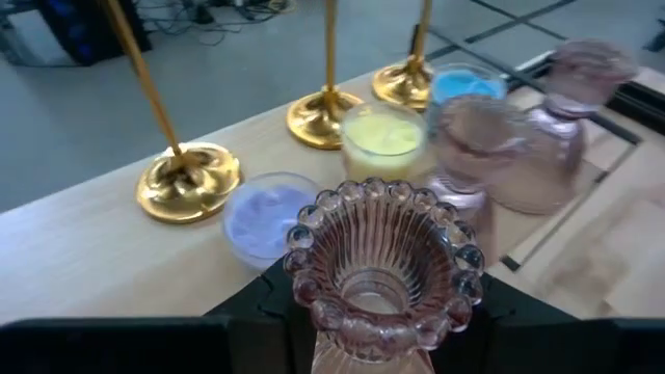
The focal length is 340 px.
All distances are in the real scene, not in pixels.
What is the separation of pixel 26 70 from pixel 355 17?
2.29 m

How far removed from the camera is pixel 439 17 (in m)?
2.66

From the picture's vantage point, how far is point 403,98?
28.6 centimetres

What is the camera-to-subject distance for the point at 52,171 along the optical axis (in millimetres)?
1569

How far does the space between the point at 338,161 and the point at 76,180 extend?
1.77 metres

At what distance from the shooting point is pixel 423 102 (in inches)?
11.15

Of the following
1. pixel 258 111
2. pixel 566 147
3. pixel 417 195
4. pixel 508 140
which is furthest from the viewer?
pixel 258 111

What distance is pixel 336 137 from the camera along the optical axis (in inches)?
9.90

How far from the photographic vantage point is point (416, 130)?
21.2cm

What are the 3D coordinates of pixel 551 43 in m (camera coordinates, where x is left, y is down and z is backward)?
(-1.575, -1.077, -2.429)

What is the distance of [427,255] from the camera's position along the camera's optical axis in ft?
0.29

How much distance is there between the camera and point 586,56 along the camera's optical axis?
170mm

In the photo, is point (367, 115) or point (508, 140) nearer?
point (508, 140)

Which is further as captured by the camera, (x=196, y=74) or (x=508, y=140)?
(x=196, y=74)

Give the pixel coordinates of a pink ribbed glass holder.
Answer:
(379,272)

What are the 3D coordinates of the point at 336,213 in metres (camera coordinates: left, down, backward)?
(0.000, 0.005, -0.081)

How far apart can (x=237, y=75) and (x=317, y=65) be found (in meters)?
0.52

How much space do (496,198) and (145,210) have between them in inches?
8.83
